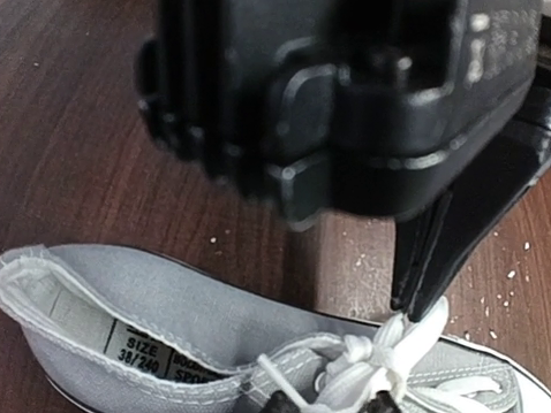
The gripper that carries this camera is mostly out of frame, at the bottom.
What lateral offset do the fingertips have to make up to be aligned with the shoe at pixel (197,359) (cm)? left: 4.1
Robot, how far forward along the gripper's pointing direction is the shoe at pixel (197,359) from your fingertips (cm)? 1.6
